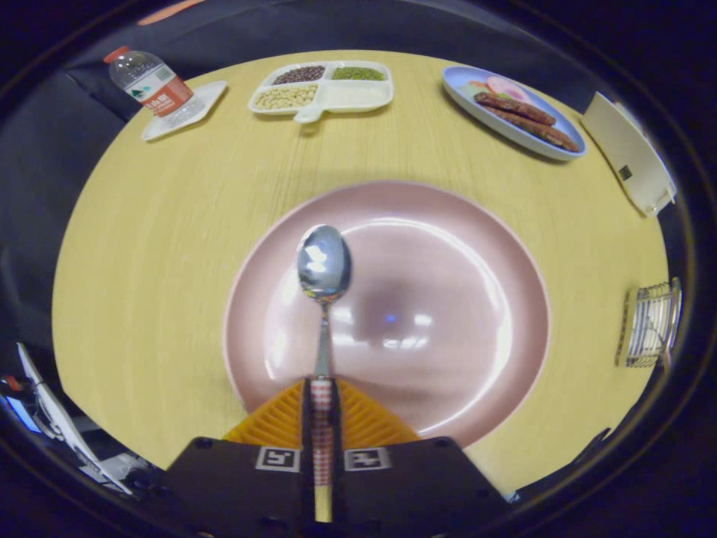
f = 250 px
How far away does the pink plate near (478,248) sit from the point where this was shot? Write numbers in words. Sixteen centimetres.
Between the spoon near (323,266) and the spot at pixel (237,119), which is nearer the lens? The spoon near (323,266).
If you measured from the camera, would the table near (147,248) or the spot at pixel (524,311) be closer? The spot at pixel (524,311).
Say the depth of the spot at pixel (416,150). Write numbers in words. Nineteen centimetres.
If you measured from the camera, would the spot at pixel (334,201) or the spot at pixel (439,447) be closer? The spot at pixel (439,447).
